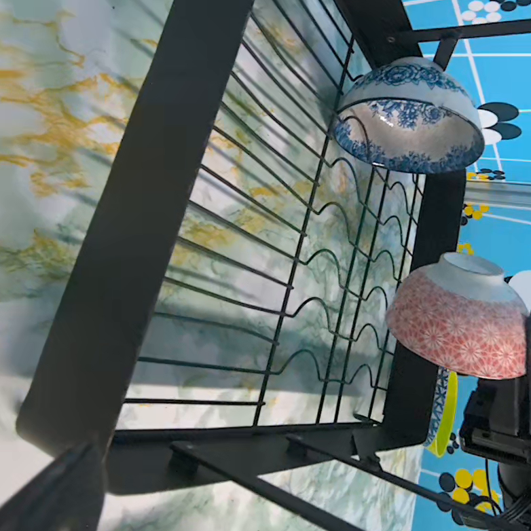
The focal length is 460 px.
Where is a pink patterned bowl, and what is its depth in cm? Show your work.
Pixel: (455, 315)
Edges: (450, 370), (473, 256)
Size in pixels = √((473 − 450)² + (370 − 256)²) = 116 px
Physical size ≈ 8.5 cm
Distance = focal length × physical size ÷ size in pixels = 460 × 8.5 ÷ 116 = 33.7 cm
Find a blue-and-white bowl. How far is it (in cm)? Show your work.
Pixel: (405, 122)
Edges: (337, 115), (477, 115)
Size in pixels = 477 − 337 = 140 px
Physical size ≈ 10.5 cm
Distance = focal length × physical size ÷ size in pixels = 460 × 10.5 ÷ 140 = 34.5 cm
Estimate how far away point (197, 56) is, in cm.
19.4
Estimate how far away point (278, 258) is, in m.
0.341
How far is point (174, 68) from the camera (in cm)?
19.8
